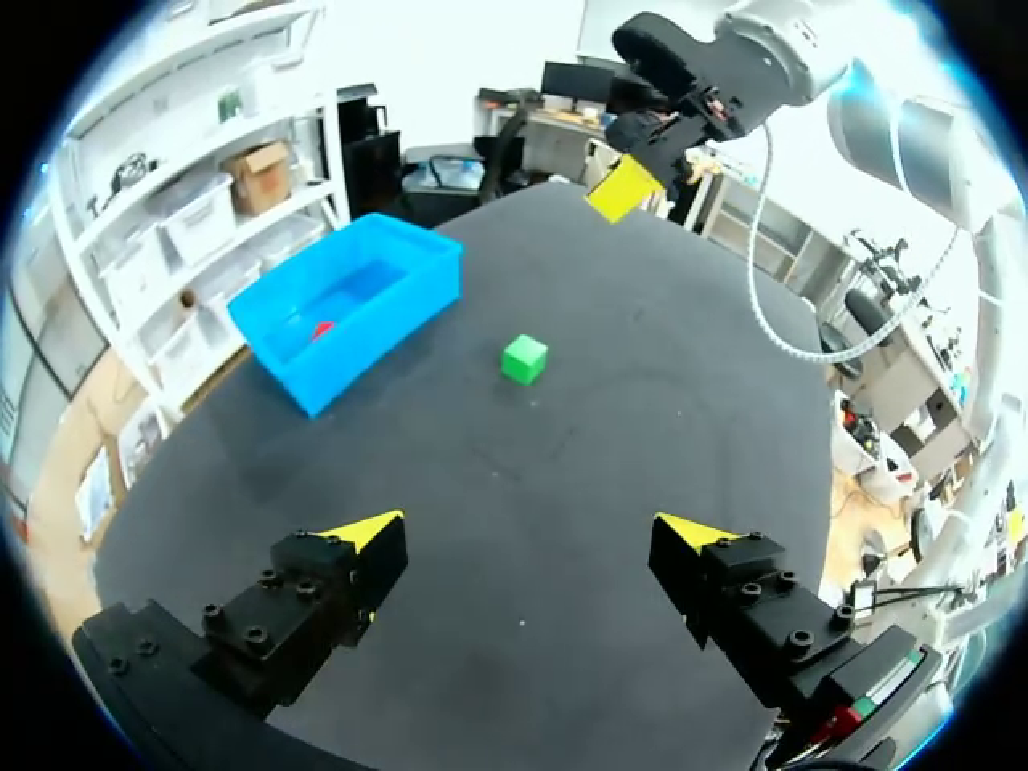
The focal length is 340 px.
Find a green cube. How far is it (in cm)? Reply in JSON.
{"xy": [522, 362], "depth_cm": 30.1}
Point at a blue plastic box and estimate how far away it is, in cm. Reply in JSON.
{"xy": [341, 304], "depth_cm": 35.8}
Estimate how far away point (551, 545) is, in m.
0.23
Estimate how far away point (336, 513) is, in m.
0.22
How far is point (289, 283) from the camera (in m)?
0.31
